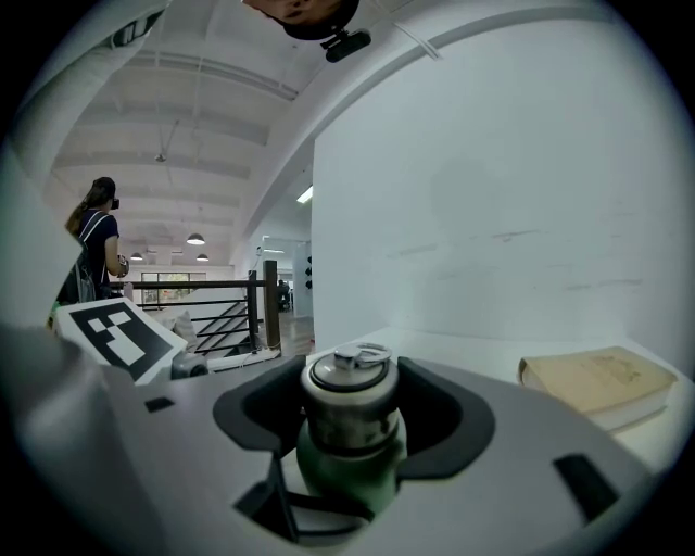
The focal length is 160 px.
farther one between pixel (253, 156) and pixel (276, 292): pixel (253, 156)
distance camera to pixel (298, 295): 4.83 m
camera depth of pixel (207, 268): 4.59 m
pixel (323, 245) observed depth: 0.97 m
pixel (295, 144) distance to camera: 1.24 m
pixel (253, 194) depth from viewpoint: 2.55 m
